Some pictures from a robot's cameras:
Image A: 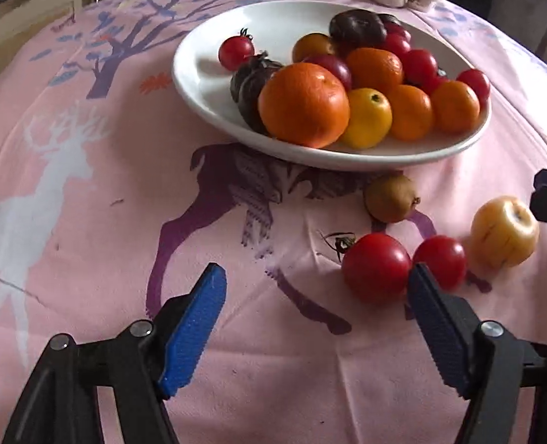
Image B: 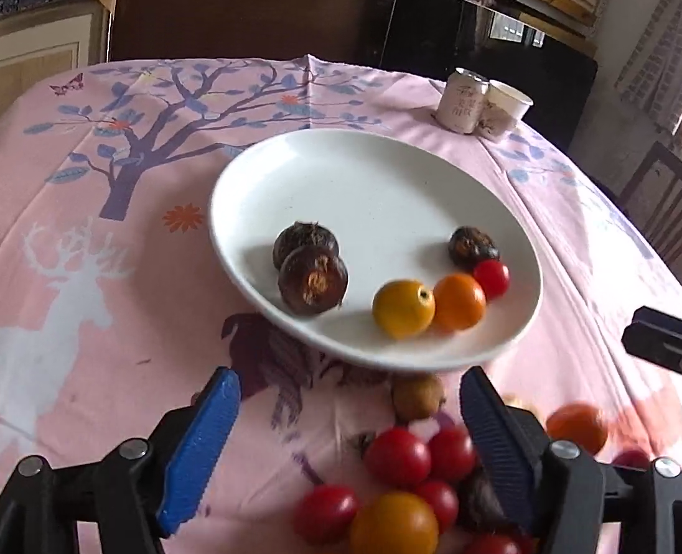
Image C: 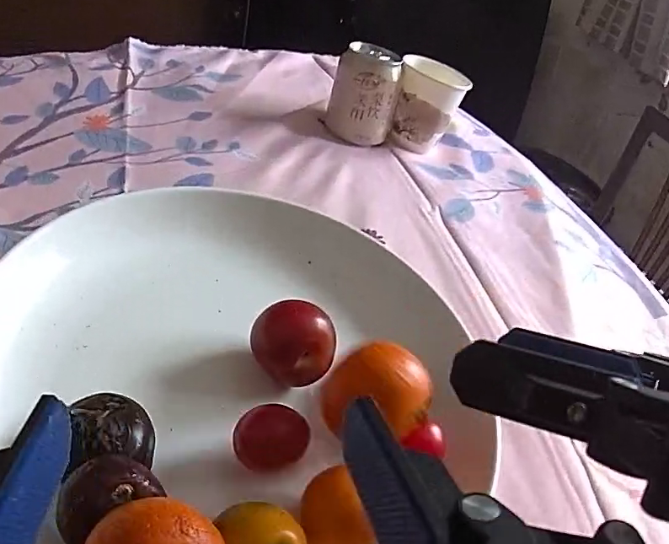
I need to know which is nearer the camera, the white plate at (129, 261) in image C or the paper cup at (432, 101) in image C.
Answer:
the white plate
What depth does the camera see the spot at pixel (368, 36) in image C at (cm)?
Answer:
120.2 cm
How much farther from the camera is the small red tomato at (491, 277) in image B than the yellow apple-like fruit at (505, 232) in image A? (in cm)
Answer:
14.3 cm
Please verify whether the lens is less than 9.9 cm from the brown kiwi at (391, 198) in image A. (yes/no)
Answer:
no
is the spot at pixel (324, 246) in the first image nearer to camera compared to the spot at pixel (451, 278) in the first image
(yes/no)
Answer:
no
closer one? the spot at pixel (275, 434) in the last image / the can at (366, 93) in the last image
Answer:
the spot at pixel (275, 434) in the last image
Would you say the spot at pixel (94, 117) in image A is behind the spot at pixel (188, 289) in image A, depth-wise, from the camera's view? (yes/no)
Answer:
yes
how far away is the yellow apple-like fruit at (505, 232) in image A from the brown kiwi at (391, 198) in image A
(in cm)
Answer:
6.5 cm
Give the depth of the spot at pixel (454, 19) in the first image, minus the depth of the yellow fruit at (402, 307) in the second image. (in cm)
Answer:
16.5 cm
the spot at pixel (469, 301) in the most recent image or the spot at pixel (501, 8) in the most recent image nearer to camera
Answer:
the spot at pixel (469, 301) in the most recent image
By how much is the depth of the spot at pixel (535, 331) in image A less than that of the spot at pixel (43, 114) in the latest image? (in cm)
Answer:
28.2 cm
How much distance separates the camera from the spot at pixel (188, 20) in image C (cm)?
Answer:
105.8 cm
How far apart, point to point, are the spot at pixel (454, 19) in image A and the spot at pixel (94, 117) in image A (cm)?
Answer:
56.2 cm
